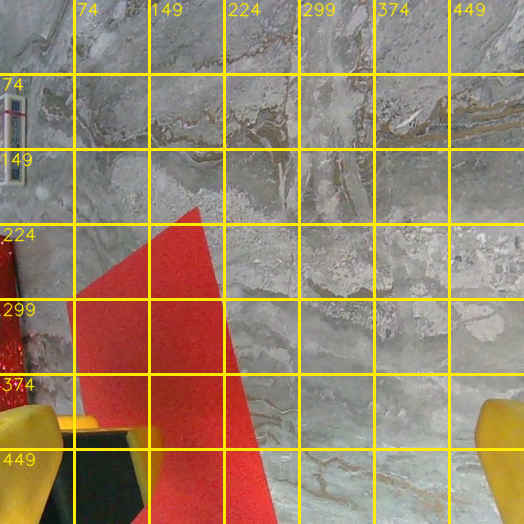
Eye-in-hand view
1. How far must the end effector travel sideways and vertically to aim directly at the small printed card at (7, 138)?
25.2 cm to the left; 0.6 cm up.
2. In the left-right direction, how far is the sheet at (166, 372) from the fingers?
6.1 cm to the left.
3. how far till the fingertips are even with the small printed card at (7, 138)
35.9 cm.
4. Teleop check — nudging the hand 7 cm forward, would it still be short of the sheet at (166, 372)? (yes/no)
Yes.
